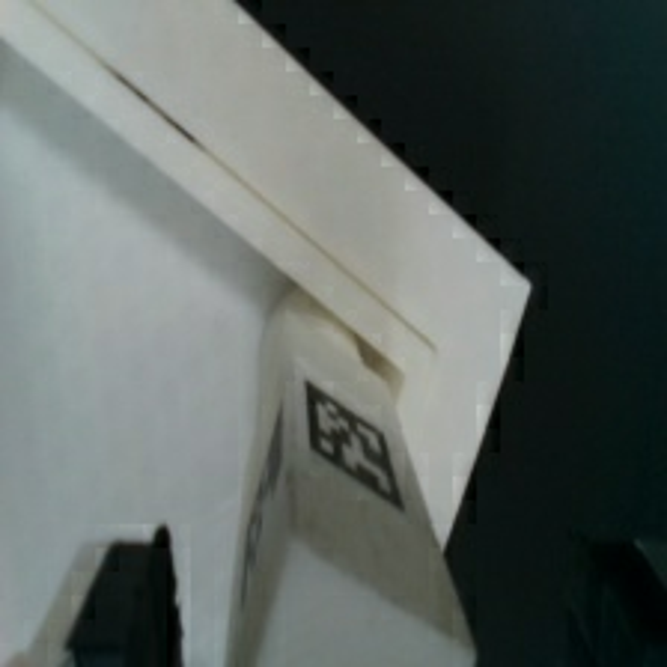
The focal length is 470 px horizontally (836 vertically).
From the camera, the surface at 549,314 is more distant than the surface at 382,153 by 4.5 centimeters.
Relative to the camera, the surface at 174,215 sits at a depth of 14.2 centimeters.
The 3D distance between the surface at 549,314 and the surface at 382,153 comes to 8.0 centimeters.
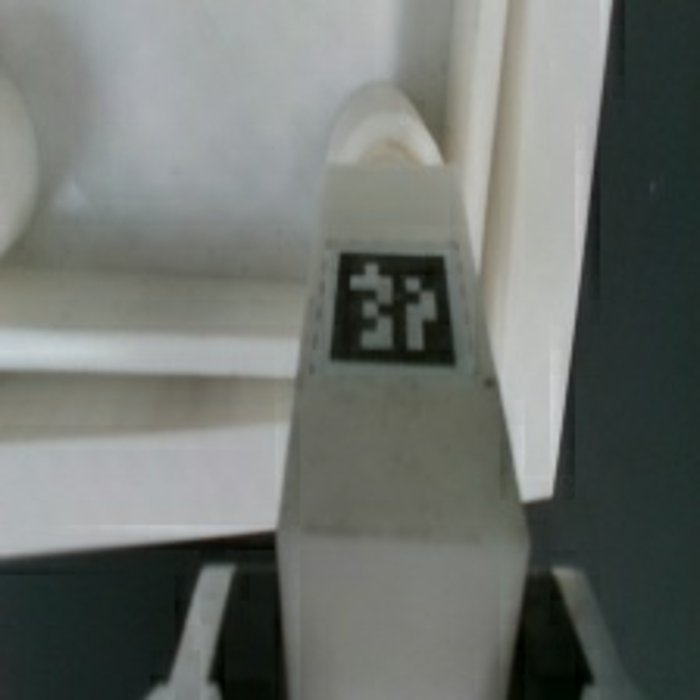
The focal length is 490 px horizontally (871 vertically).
From the camera, the surface at 535,532 is more distant than the surface at 267,260 by 3.6 centimeters.
Relative to the camera, the surface at 154,114 sits at a depth of 14.1 centimeters.
The 3D distance between the surface at 154,114 and the surface at 223,214 comes to 2.4 centimeters.
